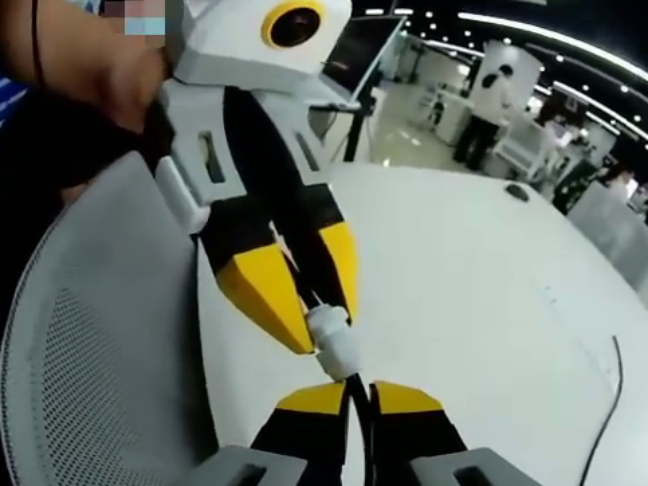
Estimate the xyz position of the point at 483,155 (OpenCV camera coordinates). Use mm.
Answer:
(1942, -1096, 2976)

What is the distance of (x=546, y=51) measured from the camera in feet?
9.837

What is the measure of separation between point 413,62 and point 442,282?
5816 mm

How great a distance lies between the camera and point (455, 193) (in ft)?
2.266

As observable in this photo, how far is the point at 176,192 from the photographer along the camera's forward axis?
3.61 inches

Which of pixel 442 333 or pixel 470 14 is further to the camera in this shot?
pixel 470 14

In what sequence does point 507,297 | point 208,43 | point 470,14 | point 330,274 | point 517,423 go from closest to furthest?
1. point 208,43
2. point 330,274
3. point 517,423
4. point 507,297
5. point 470,14

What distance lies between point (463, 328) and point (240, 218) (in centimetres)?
35.7

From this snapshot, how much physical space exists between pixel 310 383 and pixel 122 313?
0.658 feet

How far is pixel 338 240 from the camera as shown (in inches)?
5.22

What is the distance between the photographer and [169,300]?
29.4 cm

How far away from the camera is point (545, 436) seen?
0.697ft

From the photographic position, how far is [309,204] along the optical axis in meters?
0.129

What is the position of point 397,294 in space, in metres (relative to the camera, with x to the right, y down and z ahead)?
(0.102, 0.072, 0.380)

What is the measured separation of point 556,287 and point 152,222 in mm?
738

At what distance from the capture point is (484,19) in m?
3.133

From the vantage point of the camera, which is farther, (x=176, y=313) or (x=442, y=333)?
(x=442, y=333)
